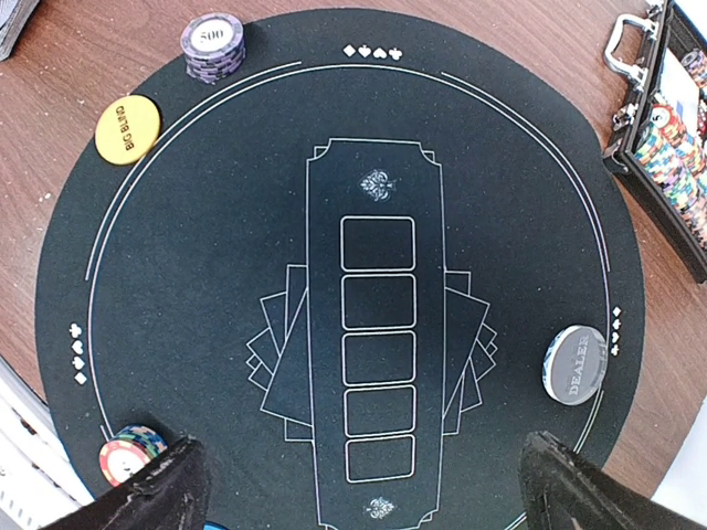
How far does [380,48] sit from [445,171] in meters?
0.100

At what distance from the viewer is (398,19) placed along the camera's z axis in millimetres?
237

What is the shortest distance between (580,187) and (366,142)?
0.559 feet

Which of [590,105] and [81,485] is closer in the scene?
[81,485]

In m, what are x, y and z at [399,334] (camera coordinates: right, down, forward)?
(0.025, 0.045, 0.229)

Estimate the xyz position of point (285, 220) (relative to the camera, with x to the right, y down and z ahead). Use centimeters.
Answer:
(-4.4, -2.5, 22.1)

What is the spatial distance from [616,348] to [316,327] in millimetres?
246

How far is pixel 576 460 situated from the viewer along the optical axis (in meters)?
0.071

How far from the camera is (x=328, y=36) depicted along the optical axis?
0.750 ft

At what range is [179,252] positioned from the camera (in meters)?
0.210

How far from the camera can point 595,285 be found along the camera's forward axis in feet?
0.835

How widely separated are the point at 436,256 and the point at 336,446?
0.138m

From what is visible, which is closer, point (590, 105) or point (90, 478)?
point (90, 478)

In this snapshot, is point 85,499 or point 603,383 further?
point 603,383

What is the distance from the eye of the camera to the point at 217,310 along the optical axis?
213 millimetres

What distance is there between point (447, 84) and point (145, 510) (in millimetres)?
277

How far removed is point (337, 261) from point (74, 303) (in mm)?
179

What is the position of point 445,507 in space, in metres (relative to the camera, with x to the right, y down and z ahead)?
(0.064, 0.181, 0.231)

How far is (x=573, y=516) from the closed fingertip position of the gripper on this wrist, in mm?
57

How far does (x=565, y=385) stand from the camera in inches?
9.42

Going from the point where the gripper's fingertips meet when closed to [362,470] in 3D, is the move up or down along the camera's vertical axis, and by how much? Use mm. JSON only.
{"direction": "down", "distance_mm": 84}

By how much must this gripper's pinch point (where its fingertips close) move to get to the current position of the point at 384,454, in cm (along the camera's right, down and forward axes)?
(1.6, 7.3, 13.4)

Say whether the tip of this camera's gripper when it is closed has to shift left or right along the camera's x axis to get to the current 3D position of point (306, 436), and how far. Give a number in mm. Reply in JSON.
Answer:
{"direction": "left", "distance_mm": 35}

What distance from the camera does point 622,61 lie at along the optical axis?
275 millimetres

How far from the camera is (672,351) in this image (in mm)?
274
